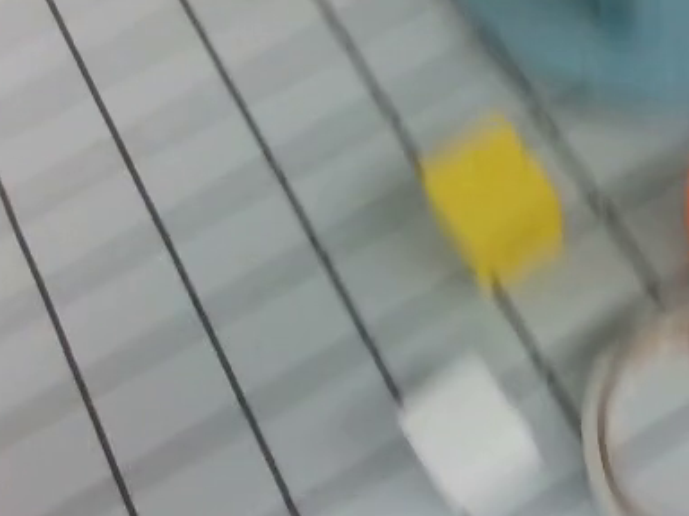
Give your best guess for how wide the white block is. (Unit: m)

0.034 m

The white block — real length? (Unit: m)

0.050 m

